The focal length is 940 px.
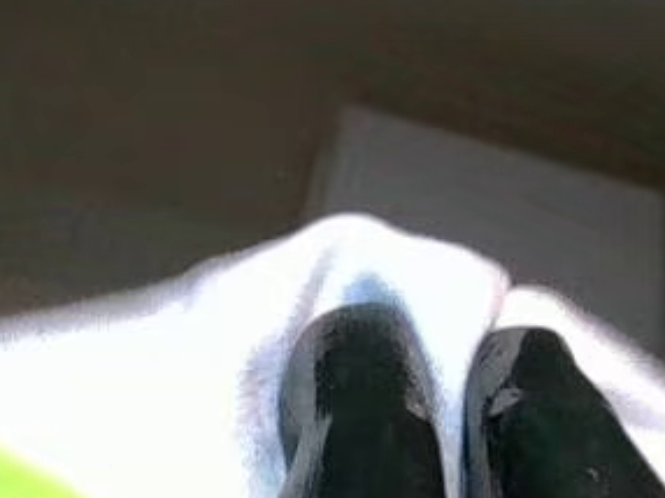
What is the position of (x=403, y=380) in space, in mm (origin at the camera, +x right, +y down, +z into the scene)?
(6, 11, 77)

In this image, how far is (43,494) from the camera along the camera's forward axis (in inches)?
3.59

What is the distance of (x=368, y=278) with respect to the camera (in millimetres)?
97

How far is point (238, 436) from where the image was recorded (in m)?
0.09

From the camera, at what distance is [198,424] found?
0.09 m

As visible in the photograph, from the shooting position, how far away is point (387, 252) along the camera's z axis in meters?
0.10

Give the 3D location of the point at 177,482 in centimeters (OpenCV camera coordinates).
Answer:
(-1.5, 2.3, 9.0)

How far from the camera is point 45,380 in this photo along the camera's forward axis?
10.1 cm

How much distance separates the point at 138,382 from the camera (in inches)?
3.93

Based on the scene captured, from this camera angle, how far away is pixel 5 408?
0.324 feet

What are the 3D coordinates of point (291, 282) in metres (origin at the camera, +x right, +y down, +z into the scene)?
(-0.004, 0.004, 0.102)

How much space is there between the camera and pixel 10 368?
0.10m
